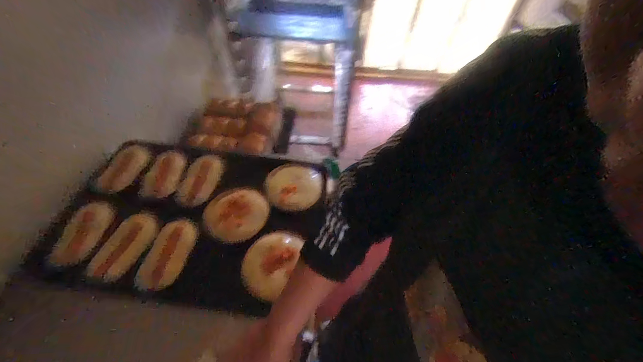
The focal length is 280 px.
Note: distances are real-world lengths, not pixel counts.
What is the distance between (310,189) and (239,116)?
57.2cm

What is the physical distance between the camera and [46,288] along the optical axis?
0.534m

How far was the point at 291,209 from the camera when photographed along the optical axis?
2.391 feet

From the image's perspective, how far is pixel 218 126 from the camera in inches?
42.87

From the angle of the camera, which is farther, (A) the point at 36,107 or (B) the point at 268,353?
(A) the point at 36,107

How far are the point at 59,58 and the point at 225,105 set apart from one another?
0.487 metres

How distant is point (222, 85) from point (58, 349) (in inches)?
36.37

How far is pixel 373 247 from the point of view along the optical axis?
43.8 centimetres

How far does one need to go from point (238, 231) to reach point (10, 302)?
1.336 feet

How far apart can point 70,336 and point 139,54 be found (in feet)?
2.026

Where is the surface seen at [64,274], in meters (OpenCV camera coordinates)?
(-0.519, 0.188, 0.560)

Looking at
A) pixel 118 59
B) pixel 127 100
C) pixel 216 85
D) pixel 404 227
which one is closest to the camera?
pixel 404 227

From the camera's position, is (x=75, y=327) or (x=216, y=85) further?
(x=216, y=85)

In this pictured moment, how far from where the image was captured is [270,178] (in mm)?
736

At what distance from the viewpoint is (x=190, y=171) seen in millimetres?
725

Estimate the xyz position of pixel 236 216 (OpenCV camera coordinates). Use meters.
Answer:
(-0.206, 0.085, 0.667)

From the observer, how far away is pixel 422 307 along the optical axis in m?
0.265

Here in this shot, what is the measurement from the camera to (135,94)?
0.812 m

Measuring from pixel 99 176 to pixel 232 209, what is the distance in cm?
45.1

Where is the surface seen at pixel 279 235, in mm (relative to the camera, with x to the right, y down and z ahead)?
(-95, 125, 634)

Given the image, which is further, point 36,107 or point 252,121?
point 252,121

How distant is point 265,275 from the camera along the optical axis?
586 millimetres

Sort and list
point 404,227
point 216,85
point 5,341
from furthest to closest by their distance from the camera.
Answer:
point 216,85 > point 5,341 > point 404,227
